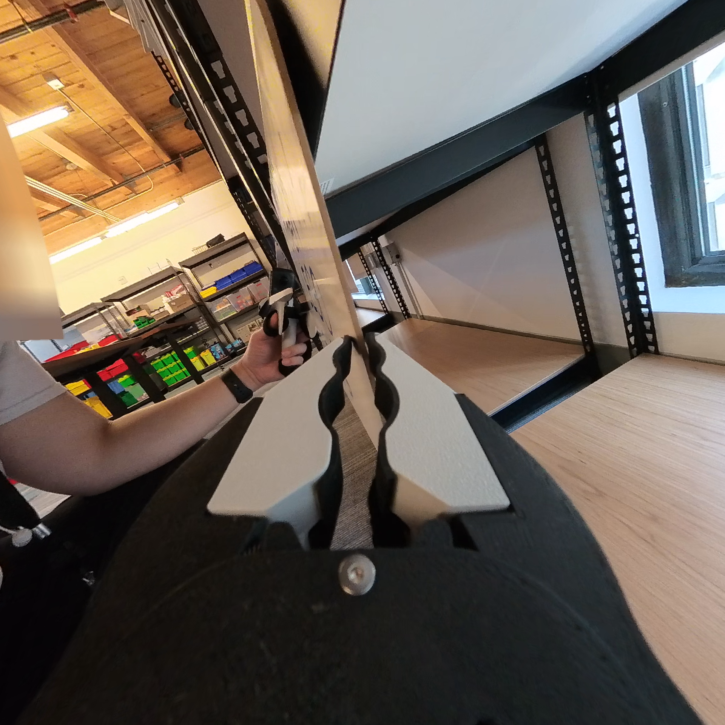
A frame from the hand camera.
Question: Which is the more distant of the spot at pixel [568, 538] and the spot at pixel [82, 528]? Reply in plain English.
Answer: The spot at pixel [82, 528], by depth.

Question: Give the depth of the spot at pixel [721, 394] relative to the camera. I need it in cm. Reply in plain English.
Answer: I'd estimate 52.0 centimeters.

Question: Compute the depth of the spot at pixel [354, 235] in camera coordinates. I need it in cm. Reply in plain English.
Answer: Looks like 118.3 centimeters.

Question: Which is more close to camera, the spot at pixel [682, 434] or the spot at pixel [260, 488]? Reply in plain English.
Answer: That's the spot at pixel [260, 488].

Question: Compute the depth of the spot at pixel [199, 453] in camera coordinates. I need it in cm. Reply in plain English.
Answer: I'd say 7.6 centimeters.

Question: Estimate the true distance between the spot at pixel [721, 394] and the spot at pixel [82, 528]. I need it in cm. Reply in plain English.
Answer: They're about 97.0 centimeters apart.

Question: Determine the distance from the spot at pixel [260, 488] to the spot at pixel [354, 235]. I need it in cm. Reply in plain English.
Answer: 123.1 centimeters or so.

